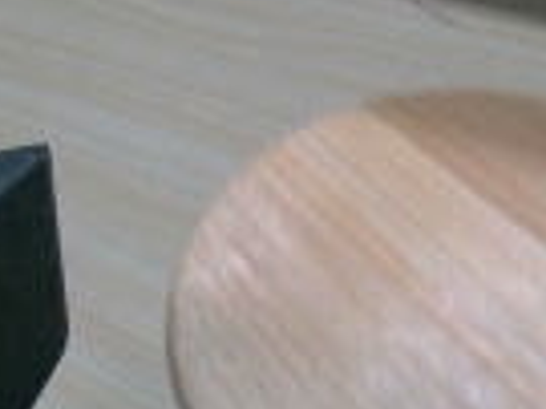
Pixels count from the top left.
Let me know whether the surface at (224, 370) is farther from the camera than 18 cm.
no

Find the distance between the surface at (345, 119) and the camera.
around 12.5 cm

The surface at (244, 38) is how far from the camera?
around 29.5 cm

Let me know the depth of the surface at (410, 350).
around 9.7 cm

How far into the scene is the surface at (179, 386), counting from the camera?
around 10.1 cm

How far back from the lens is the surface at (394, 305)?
around 10.1 cm

